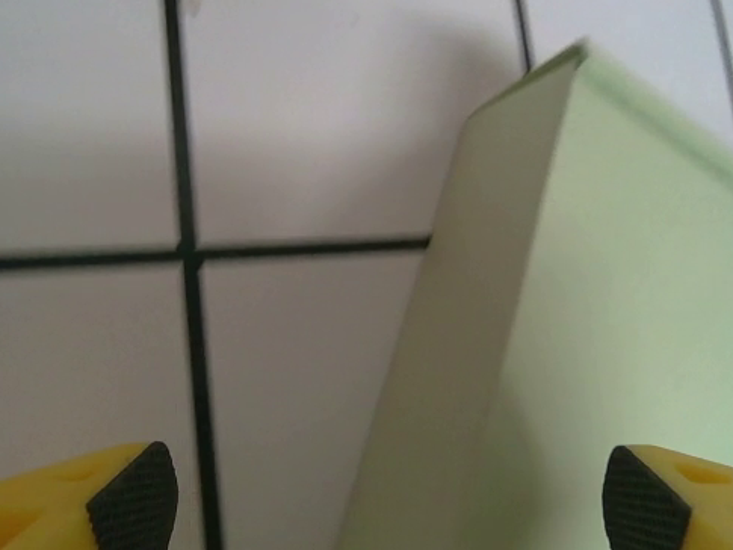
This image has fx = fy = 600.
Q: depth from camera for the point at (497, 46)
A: roughly 6.6 inches
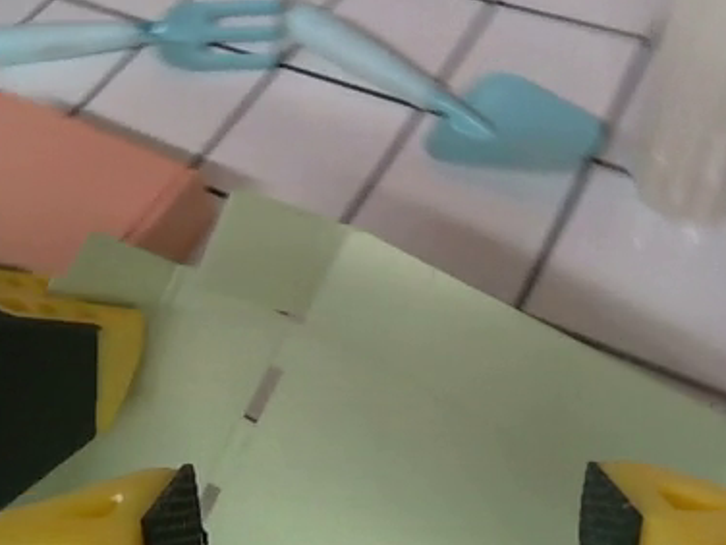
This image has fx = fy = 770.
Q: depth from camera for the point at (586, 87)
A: roughly 16.6 inches
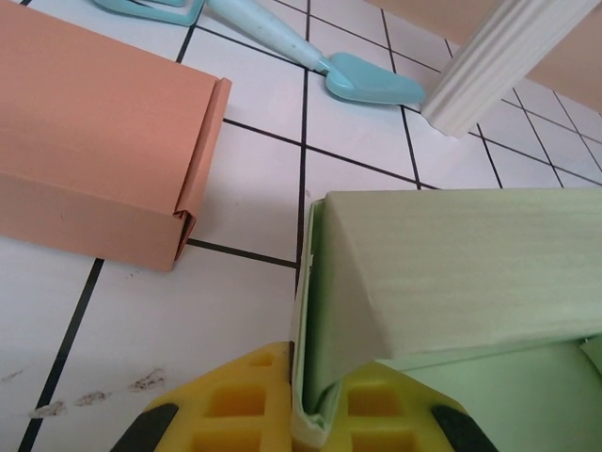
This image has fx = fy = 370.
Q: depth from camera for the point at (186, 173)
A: roughly 6.6 inches
